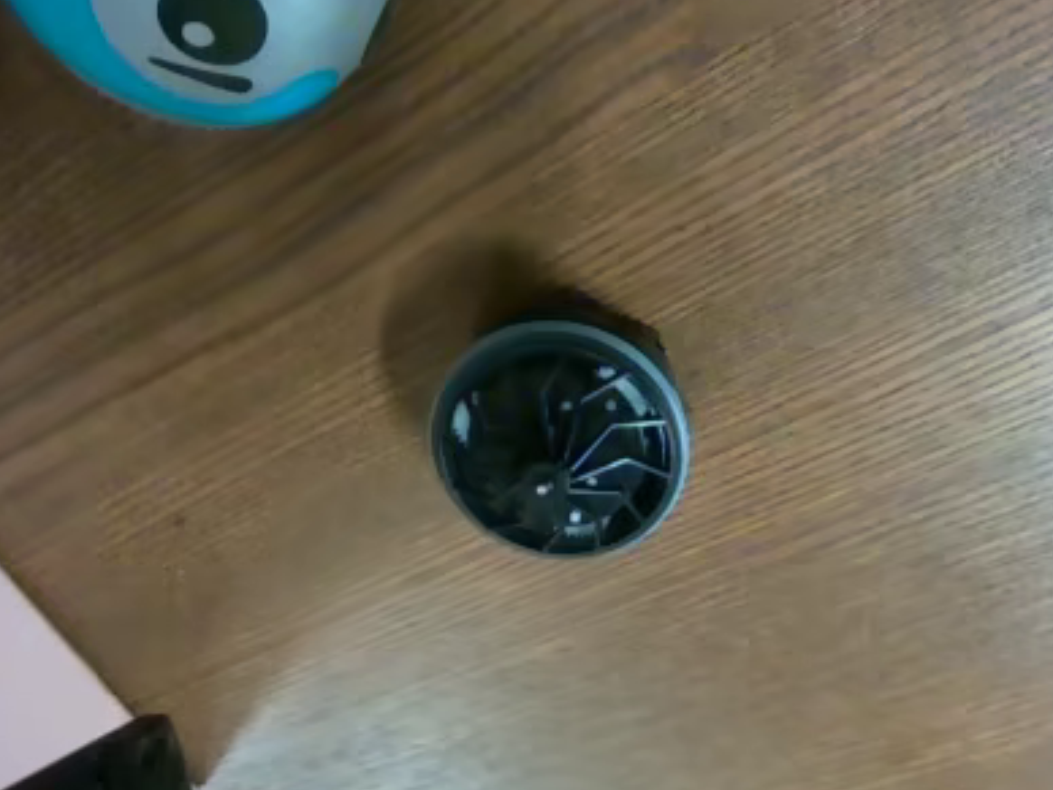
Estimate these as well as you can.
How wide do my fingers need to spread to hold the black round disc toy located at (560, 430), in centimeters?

5.1 cm

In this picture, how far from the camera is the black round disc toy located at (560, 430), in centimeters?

17.2 cm

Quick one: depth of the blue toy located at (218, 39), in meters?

0.122 m

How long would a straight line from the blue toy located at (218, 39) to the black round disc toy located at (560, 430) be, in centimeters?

8.6 cm

